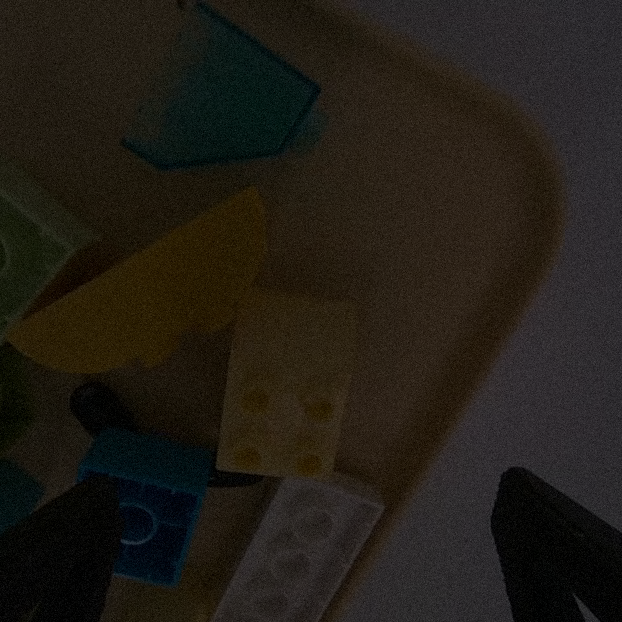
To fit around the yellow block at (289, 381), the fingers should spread 3.2 cm.
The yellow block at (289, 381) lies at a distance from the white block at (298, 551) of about 6.1 cm.
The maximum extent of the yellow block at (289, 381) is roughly 5.0 cm.
